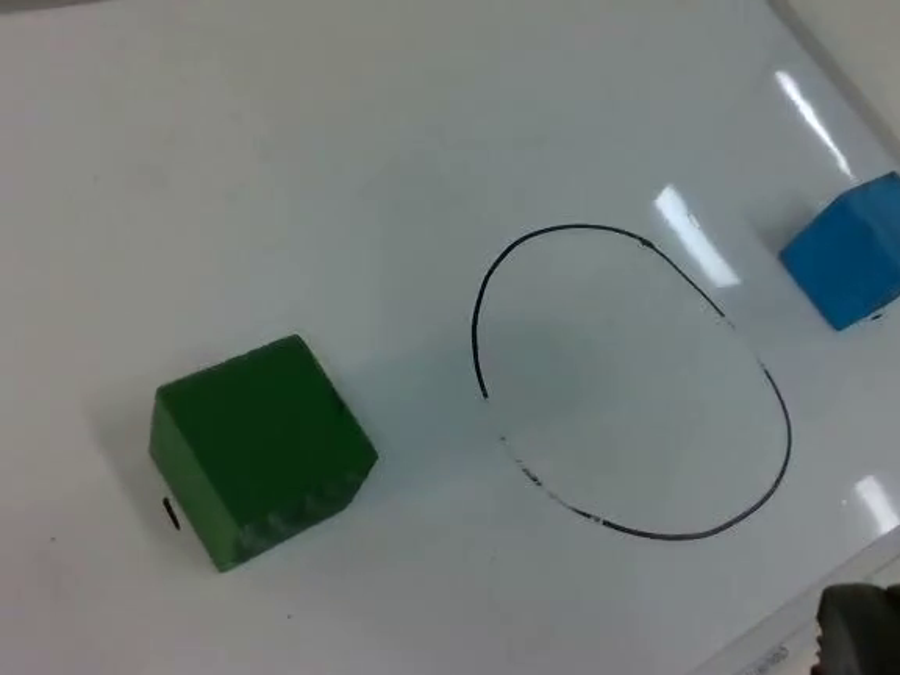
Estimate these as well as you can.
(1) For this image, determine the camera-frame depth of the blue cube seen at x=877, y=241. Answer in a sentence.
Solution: From where the picture was taken, the blue cube seen at x=877, y=241 is about 45.0 cm away.
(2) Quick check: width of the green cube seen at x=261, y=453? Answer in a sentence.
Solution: The green cube seen at x=261, y=453 is roughly 6.5 cm across.
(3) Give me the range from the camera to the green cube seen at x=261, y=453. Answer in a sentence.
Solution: From where the picture was taken, the green cube seen at x=261, y=453 is about 29.0 cm away.
